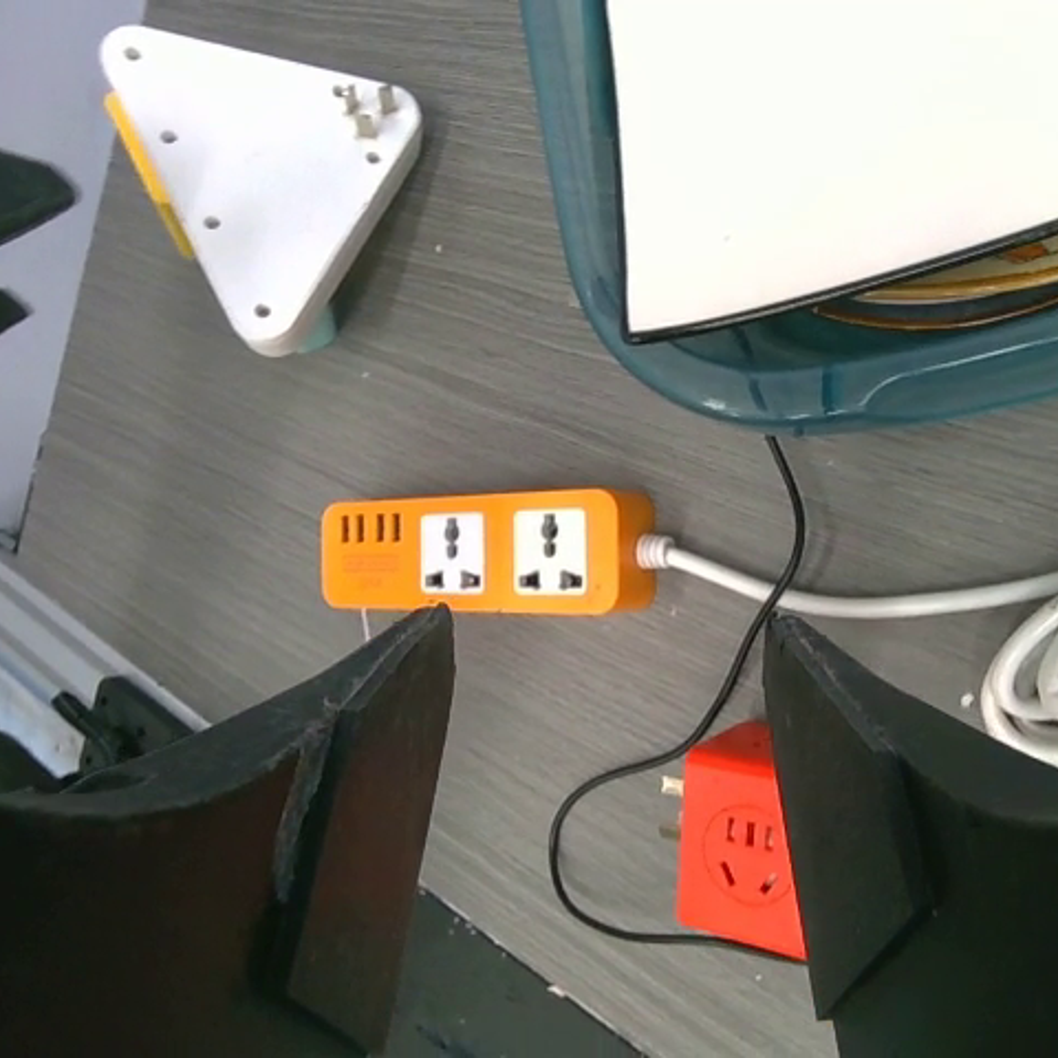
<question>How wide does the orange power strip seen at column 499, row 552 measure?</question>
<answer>approx. 4.8 cm</answer>
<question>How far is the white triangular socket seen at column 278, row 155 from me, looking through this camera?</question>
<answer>approx. 37.6 cm</answer>
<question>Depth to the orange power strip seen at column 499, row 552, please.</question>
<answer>approx. 35.4 cm</answer>
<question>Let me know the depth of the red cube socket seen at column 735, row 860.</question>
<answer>approx. 27.1 cm</answer>
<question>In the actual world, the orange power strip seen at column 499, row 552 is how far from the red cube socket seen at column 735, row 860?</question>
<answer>approx. 15.2 cm</answer>
